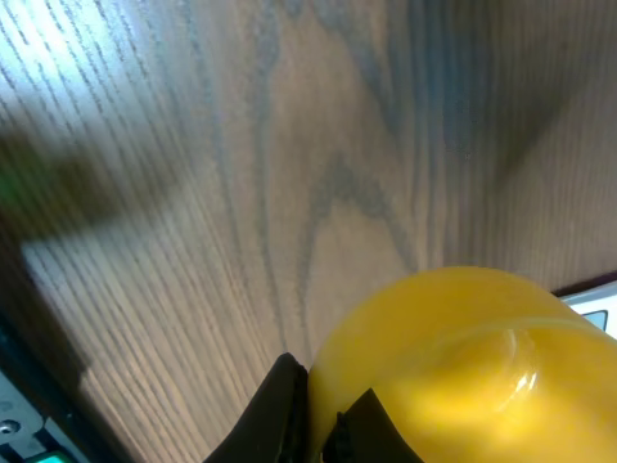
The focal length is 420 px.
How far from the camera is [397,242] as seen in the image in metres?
0.224

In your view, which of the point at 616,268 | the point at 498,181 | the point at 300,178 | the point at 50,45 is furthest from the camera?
the point at 616,268

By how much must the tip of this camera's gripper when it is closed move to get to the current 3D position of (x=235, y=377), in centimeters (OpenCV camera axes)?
(-4.4, 5.2, 15.0)

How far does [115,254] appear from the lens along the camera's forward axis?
0.197m

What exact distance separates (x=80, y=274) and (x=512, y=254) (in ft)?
0.763

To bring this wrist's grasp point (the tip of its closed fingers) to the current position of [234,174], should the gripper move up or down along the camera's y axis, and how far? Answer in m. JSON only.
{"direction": "up", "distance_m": 0.060}

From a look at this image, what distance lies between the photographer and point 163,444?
25.8 cm

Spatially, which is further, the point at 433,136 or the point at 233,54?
the point at 433,136

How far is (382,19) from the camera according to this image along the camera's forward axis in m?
0.172

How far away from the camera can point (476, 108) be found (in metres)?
0.198

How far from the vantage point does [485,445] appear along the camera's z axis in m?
0.112

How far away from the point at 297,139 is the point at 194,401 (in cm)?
16.6

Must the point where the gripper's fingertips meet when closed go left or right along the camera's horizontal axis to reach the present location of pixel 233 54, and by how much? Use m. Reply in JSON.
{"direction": "left", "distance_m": 0.031}

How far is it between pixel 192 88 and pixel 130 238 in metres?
0.075

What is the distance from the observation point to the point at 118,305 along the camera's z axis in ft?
0.686

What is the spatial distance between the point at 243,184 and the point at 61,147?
0.248 feet

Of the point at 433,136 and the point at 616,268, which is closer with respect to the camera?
the point at 433,136

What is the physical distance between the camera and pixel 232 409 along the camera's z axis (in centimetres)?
25.6

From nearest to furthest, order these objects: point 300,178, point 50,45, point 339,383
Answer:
point 339,383
point 50,45
point 300,178

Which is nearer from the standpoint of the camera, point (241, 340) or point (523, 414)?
point (523, 414)

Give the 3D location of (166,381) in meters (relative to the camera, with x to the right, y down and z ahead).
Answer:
(-0.080, 0.084, 0.236)

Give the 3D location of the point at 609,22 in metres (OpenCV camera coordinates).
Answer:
(0.142, -0.098, 0.191)

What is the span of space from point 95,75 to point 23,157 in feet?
0.150

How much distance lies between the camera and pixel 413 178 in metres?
0.208

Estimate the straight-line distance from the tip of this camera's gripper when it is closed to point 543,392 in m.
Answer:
0.065

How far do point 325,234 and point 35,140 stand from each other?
132mm

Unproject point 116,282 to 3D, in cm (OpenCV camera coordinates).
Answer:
(-9.3, 2.5, 20.4)
